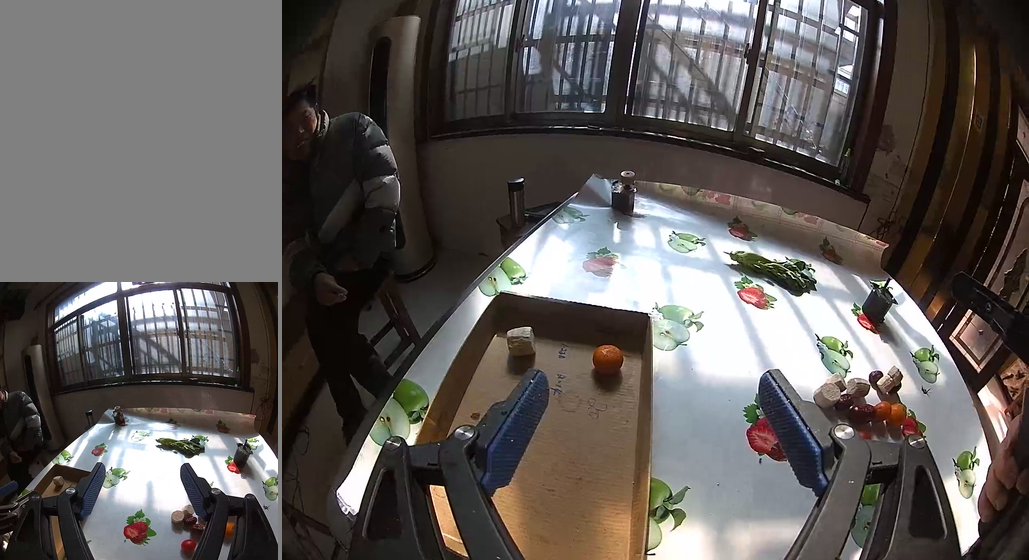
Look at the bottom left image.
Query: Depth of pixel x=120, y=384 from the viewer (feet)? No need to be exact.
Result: 5
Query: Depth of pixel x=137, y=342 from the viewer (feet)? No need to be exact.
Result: 4
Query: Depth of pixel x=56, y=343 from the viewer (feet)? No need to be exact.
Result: 5
